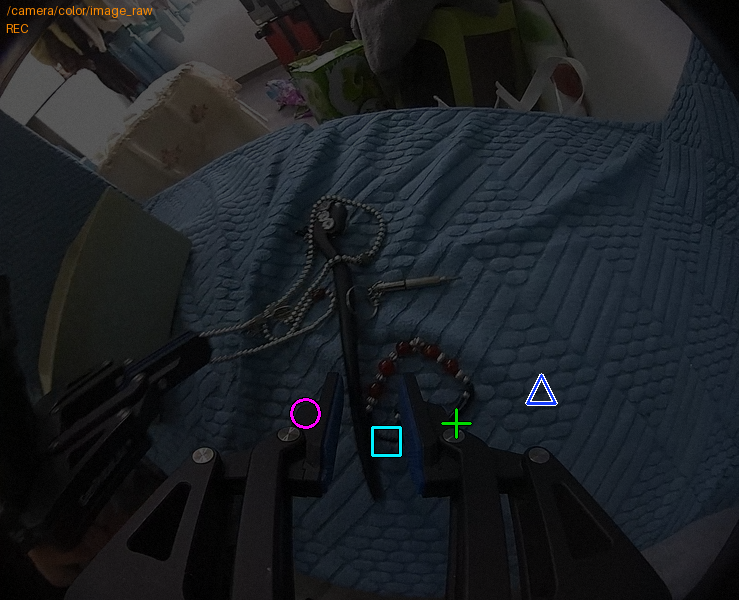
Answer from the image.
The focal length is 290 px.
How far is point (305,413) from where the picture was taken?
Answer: ~9.0 centimeters.
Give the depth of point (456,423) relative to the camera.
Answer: ~12.6 centimeters.
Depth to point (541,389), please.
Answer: ~11.9 centimeters.
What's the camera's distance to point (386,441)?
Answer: ~13.2 centimeters.
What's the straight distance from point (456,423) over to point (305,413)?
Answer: ~7.6 centimeters.
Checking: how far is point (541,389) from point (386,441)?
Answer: ~8.3 centimeters.
